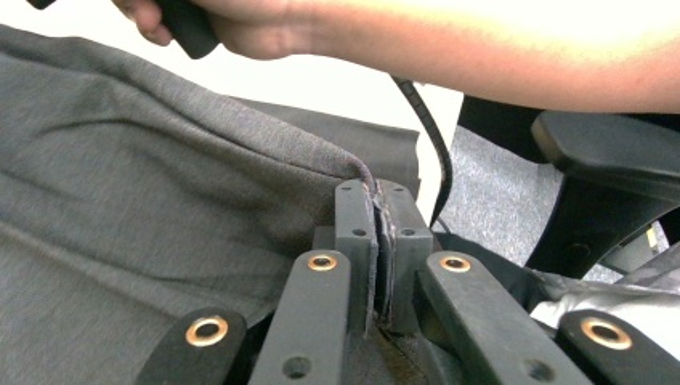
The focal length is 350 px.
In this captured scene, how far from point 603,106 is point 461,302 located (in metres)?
0.202

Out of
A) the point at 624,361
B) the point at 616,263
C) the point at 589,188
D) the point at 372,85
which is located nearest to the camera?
the point at 624,361

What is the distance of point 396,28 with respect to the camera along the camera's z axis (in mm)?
171

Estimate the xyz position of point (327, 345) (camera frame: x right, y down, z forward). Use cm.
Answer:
(-0.2, 2.3, 5.2)

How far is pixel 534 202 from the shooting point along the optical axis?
1.305m

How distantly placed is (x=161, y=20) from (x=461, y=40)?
0.149m

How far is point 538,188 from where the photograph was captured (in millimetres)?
1364

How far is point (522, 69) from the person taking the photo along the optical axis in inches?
7.09

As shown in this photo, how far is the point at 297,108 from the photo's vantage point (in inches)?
14.84

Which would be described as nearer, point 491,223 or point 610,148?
point 610,148

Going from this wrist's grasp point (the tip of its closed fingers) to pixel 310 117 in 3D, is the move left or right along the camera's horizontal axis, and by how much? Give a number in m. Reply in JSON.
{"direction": "left", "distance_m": 0.041}

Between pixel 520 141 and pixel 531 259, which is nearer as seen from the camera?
pixel 531 259

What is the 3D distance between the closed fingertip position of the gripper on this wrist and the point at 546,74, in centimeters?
13.8

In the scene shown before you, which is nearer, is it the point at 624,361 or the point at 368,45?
the point at 624,361

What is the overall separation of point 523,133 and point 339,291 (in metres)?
1.310

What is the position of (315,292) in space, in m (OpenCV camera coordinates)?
(-0.005, 0.018, 0.064)

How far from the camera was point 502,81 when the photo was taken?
18.6 centimetres

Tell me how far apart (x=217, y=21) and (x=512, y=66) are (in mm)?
153

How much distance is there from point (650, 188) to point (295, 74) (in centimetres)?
37.3

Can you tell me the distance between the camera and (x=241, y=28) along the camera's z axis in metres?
0.172

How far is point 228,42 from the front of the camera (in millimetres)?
185

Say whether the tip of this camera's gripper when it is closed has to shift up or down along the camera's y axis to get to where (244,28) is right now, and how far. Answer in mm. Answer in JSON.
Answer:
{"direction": "up", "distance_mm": 89}

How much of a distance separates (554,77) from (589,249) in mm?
309

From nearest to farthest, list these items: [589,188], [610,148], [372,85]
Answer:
[610,148], [589,188], [372,85]

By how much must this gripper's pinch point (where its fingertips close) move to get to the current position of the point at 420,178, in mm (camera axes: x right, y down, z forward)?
(69, -21, 225)

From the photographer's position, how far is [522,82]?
0.186 m

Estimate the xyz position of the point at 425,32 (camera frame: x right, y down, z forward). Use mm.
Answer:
(42, -79, 172)
